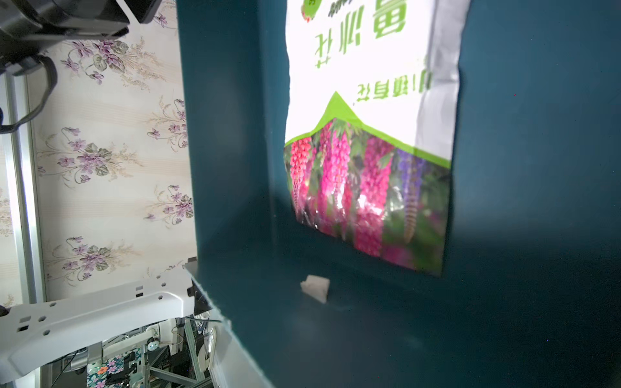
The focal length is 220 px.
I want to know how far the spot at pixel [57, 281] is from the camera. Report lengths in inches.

approx. 20 in

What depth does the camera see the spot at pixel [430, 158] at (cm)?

approx. 8 cm

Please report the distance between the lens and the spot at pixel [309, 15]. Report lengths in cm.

approx. 12 cm

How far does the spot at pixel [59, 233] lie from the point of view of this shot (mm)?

approx. 479 mm

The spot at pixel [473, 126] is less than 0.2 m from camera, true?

yes

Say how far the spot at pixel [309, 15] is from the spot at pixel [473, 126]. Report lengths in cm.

approx. 10 cm

